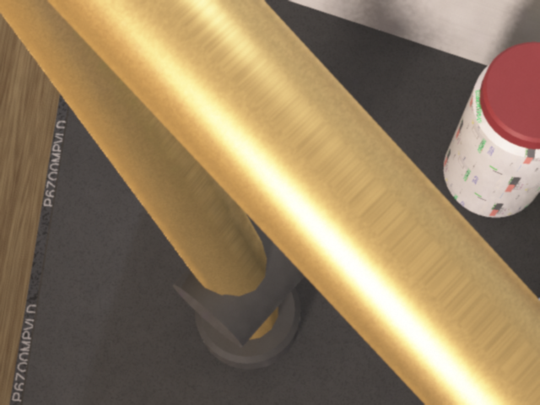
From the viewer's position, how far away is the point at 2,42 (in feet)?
4.13

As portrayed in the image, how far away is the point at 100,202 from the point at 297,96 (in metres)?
0.51

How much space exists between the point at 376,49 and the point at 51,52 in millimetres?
445

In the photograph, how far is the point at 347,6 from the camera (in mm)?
764

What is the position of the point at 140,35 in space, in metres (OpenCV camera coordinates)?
(-0.032, -0.042, 0.247)

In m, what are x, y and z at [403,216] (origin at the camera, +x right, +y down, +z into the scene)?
(0.034, 0.004, 0.250)

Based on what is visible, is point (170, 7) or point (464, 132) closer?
point (170, 7)

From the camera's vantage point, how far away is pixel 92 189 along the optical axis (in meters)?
0.74

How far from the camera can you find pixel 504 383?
0.25 m

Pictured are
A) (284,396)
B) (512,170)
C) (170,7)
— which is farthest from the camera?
(284,396)

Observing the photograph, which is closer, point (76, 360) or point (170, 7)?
point (170, 7)

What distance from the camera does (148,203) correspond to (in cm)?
47.3

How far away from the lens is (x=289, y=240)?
257mm

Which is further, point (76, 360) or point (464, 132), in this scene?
point (76, 360)

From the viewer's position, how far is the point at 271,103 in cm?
24.7

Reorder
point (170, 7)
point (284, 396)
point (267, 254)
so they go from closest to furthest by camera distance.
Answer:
point (170, 7), point (267, 254), point (284, 396)

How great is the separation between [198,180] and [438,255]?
22.9cm

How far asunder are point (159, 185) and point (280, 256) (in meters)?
0.14

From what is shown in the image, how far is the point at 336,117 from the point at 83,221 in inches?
20.09

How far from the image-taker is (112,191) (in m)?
0.74

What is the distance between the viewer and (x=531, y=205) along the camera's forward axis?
2.405ft

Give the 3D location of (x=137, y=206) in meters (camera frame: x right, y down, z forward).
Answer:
(-0.099, 0.003, 0.739)

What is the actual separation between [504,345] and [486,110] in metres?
0.37
